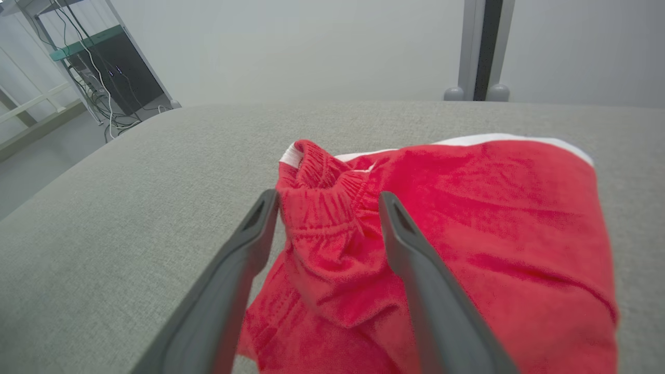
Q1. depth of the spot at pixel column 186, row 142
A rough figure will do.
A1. 35 cm

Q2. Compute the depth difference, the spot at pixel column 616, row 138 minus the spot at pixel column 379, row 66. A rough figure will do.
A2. -39 cm

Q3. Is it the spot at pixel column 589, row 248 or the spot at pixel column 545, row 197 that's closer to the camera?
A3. the spot at pixel column 589, row 248

